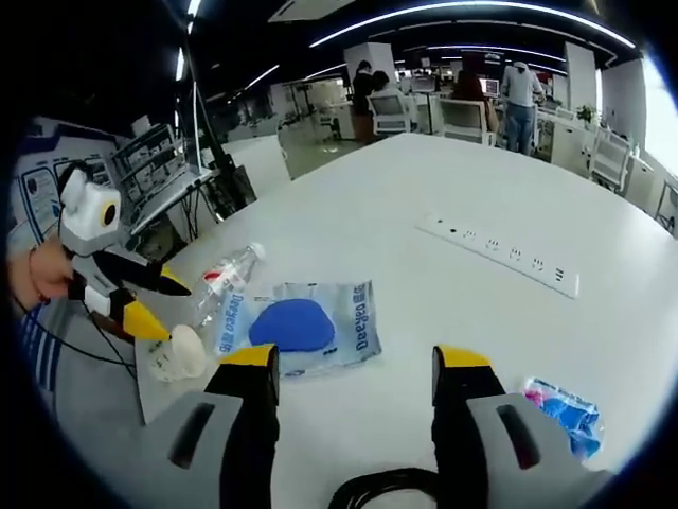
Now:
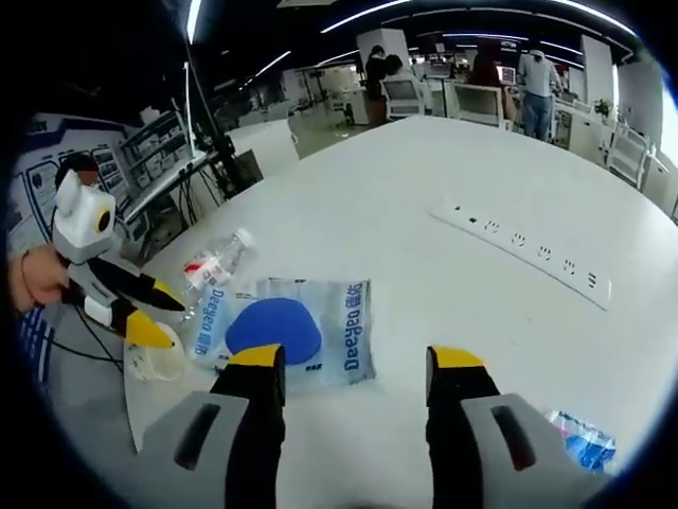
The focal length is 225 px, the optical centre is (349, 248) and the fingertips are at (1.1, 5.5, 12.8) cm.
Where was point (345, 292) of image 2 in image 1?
[352, 291]
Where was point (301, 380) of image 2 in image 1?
[320, 362]
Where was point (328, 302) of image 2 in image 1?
[338, 301]
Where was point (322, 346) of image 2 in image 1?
[336, 334]
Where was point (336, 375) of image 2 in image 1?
[349, 355]
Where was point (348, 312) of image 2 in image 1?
[355, 306]
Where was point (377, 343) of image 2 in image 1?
[380, 329]
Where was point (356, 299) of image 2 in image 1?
[361, 296]
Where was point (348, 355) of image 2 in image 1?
[358, 338]
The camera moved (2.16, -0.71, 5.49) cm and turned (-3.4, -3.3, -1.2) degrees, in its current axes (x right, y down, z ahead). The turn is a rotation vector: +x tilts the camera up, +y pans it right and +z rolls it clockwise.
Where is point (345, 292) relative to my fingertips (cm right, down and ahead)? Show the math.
Match in image 1: (352, 291)
Lens distortion: small
Without the rotation = (352, 291) rotated by (3.4, 3.3, 1.2) degrees = (364, 278)
Parallax in x = 364 − 345 = 19 px
Pixels from centre = 364 − 349 = 15 px
Depth = (focal length × move right − pixels from centre × move ahead) / parallax = (225 × 2.16 − 15 × 5.49) / 19 = (486 − 82.35) / 19 = 403.65 / 19 = 21.2 cm
Right of the camera = (x − centre x) × depth / focal length = (345 − 349) × 21.2 / 225 = -0.4 cm
Down from the camera = (y − centre y) × depth / focal length = (292 − 248) × 21.2 / 225 = 4.1 cm
Offset = (right, down, depth) − fingertips = (-0.4, 4.1, 21.2) − (1.1, 5.5, 12.8) = (-1.5, -1.4, 8.4) cm
If I closed now, would that point be between the fingertips? no
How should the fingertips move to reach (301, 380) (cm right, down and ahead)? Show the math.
Match in image 1: (320, 362)
Lens distortion: too large to triangulate
Depth by eye ≈ 16.8 cm
Right of the camera ≈ -4.2 cm
Down from the camera ≈ 11.5 cm
Offset = (right, down, depth) − fingertips = (-4.2, 11.5, 16.8) − (1.1, 5.5, 12.8) = (-5.3, 6.0, 4.0) cm
If I closed now, would that point be between the fingertips? no
